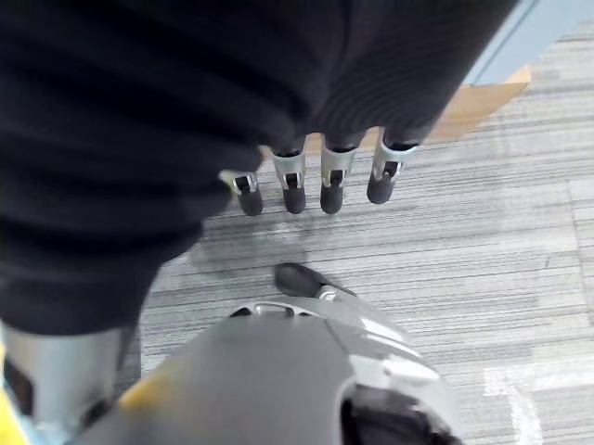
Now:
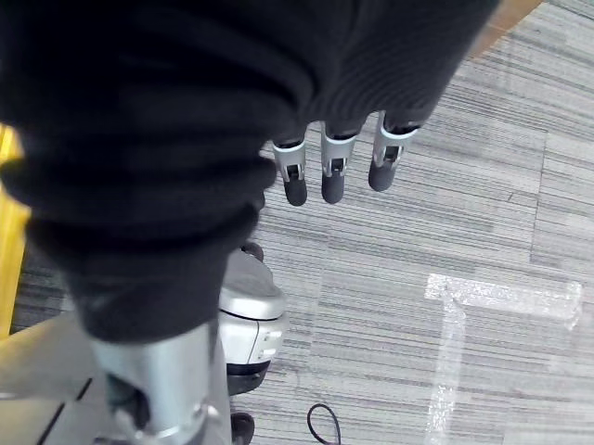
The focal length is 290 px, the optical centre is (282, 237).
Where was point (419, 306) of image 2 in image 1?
[482, 406]
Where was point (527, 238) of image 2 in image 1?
[580, 301]
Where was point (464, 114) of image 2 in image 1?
[469, 195]
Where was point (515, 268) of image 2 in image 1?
[575, 337]
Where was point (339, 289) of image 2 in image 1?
hidden
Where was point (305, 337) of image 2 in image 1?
out of view
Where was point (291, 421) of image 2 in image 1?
out of view
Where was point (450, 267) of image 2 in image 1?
[504, 355]
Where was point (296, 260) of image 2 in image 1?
hidden
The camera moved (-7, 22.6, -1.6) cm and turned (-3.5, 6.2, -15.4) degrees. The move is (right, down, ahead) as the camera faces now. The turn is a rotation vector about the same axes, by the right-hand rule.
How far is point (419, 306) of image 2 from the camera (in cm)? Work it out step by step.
Same point in image 1: (482, 406)
Lens distortion: small
Corrected for the turn = (482, 406) rotated by (3.5, -6.2, 15.4) degrees = (389, 413)
Parallax in y = 413 − 306 = 107 px
Pixels from centre = 413 − 237 = 176 px
Depth = (focal length × move down − pixels from centre × move ahead) / parallax = (290 × 22.6 − 176 × (-1.6)) / 107 = (6554 − (-281.6)) / 107 = 6835.6 / 107 = 63.9 cm
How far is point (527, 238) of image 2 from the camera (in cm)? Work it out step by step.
Same point in image 1: (580, 301)
Lens distortion: small
Corrected for the turn = (580, 301) rotated by (3.5, -6.2, 15.4) degrees = (496, 342)
Parallax in y = 342 − 238 = 104 px
Pixels from centre = 342 − 237 = 105 px
Depth = (focal length × move down − pixels from centre × move ahead) / parallax = (290 × 22.6 − 105 × (-1.6)) / 104 = (6554 − (-168)) / 104 = 6722 / 104 = 64.6 cm
